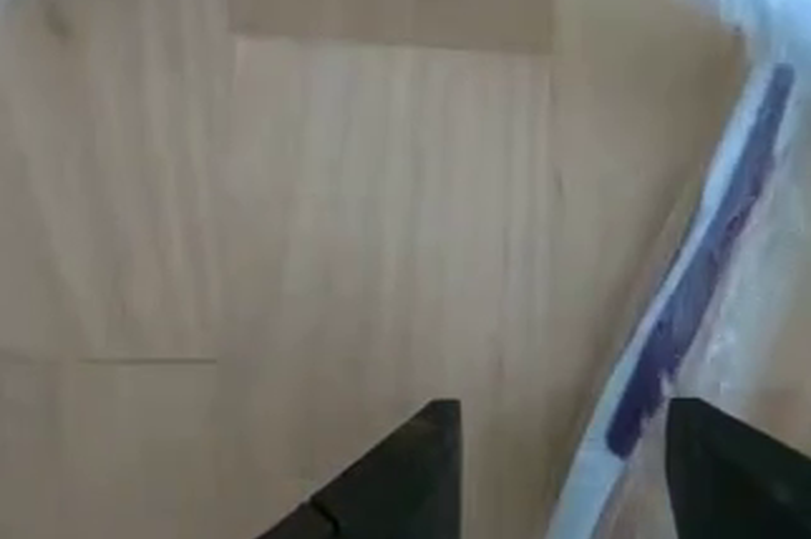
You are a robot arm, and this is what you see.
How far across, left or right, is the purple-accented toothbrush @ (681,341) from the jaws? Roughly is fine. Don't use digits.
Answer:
Right by two centimetres
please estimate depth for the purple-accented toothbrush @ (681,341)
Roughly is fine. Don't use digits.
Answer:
Thirteen centimetres
